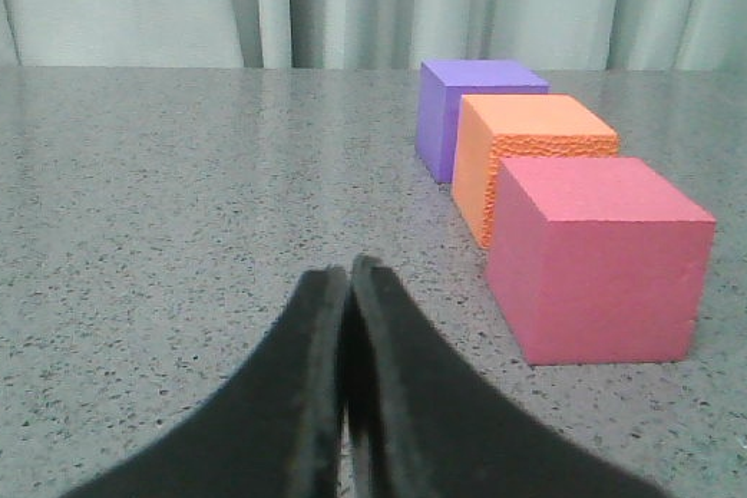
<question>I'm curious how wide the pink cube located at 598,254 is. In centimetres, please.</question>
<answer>Approximately 8.4 centimeters</answer>
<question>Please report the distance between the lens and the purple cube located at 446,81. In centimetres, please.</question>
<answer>Approximately 40.1 centimeters</answer>
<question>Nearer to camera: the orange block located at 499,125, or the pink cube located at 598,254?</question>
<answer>The pink cube</answer>
